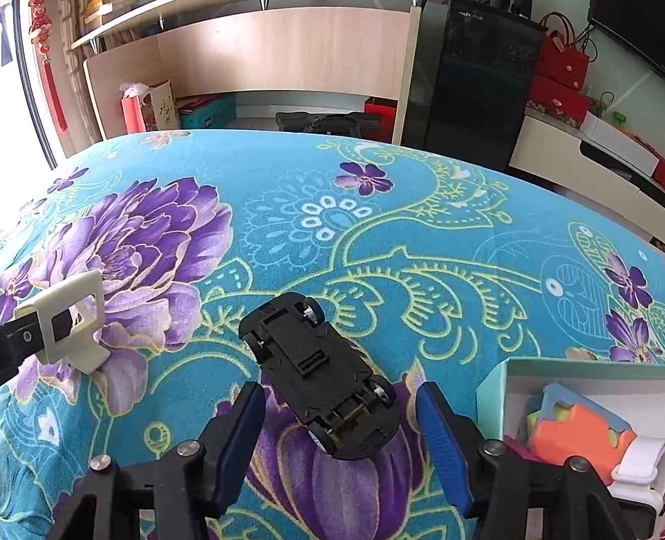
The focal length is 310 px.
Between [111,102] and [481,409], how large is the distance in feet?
5.018

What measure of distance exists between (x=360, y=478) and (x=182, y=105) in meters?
1.592

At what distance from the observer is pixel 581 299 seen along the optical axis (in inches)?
6.34

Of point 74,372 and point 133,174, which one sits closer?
point 74,372

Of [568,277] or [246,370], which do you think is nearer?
[246,370]

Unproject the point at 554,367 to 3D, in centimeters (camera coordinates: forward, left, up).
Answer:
(10.5, -9.7, -4.0)

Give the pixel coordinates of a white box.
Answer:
[612, 373]

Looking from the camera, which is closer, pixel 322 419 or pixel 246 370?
pixel 322 419

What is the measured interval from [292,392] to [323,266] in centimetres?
8.0

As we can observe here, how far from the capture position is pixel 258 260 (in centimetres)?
17.4

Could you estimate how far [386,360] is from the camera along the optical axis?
137 mm

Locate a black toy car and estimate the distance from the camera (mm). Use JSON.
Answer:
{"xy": [322, 376], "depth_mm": 111}

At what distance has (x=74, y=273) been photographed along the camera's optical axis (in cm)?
16.8

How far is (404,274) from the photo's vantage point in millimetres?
170

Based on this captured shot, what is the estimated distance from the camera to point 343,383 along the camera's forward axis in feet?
0.359

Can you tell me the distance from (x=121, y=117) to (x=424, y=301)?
1475mm

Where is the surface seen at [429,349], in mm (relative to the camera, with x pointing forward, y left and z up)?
(141, -47, -38)

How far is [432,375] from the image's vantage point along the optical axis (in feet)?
0.432

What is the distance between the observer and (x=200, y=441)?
7.1cm
